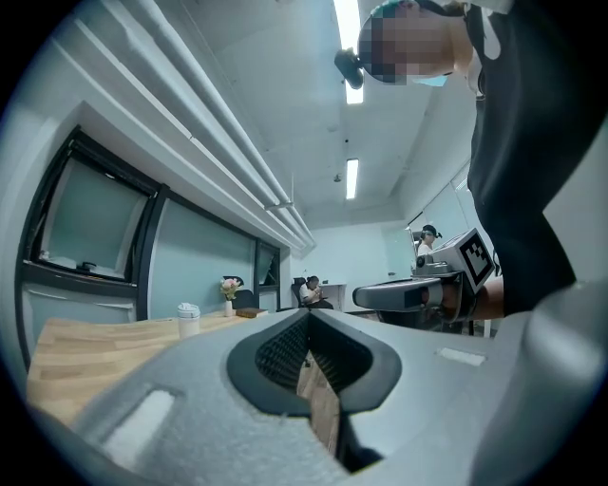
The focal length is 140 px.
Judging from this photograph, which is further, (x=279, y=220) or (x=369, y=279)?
(x=369, y=279)

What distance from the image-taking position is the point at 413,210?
328.7 centimetres

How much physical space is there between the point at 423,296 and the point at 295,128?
268.6cm

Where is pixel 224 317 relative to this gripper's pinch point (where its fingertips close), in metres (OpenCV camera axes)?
(-0.660, 0.557, 0.864)

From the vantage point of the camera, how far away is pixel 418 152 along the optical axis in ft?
7.748

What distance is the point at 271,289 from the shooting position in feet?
10.140

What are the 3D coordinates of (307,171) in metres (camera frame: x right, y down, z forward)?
(0.020, -1.547, 2.971)

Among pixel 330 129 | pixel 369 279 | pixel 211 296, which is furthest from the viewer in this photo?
pixel 369 279

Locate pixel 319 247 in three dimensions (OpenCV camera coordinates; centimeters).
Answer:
(39.0, 17.6, 417.8)

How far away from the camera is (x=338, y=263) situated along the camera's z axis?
3923 millimetres

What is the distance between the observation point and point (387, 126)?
1936 millimetres

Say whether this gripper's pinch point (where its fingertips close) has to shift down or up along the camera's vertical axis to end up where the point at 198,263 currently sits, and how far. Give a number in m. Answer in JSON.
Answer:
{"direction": "down", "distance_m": 0.196}

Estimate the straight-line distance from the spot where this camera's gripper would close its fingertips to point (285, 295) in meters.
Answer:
3.351

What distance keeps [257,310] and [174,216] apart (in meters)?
1.237

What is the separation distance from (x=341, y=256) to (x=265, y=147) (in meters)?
3.232

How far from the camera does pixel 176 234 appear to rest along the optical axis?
45.02 inches

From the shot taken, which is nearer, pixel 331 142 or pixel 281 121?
pixel 281 121

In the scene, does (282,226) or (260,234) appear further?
(282,226)

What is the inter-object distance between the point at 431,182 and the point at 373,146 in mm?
1461

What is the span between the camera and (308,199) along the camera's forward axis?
4.087 metres

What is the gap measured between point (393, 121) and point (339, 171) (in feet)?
4.961

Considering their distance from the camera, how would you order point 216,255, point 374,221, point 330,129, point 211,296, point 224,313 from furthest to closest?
point 374,221 → point 330,129 → point 216,255 → point 211,296 → point 224,313

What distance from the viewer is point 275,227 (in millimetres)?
2658

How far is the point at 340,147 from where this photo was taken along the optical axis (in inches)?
94.78

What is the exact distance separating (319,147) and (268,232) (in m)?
1.834

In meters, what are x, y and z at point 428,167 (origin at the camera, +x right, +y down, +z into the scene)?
(2.587, -1.564, 2.278)

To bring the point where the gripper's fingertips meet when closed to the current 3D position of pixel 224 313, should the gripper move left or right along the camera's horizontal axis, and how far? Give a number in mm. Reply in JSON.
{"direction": "left", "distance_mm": 743}
